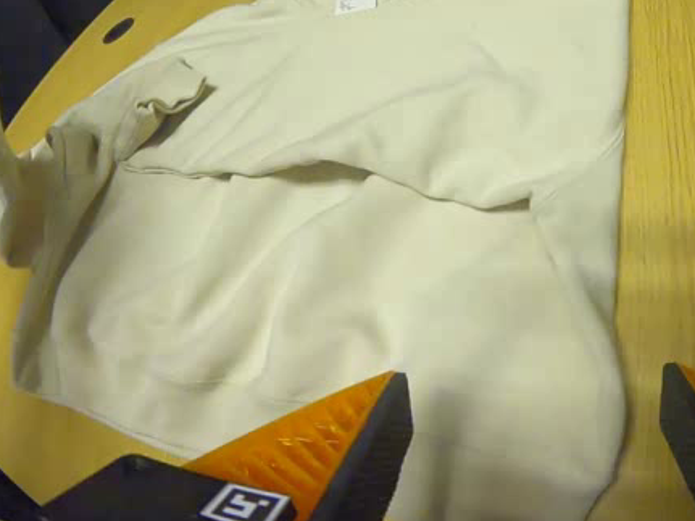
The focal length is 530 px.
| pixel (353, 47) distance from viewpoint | 37.8 centimeters |
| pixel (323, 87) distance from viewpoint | 36.3 centimeters |
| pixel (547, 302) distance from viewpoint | 22.8 centimeters |
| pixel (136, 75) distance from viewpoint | 48.2 centimeters |
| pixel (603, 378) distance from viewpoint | 19.7 centimeters |
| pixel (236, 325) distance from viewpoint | 28.9 centimeters |
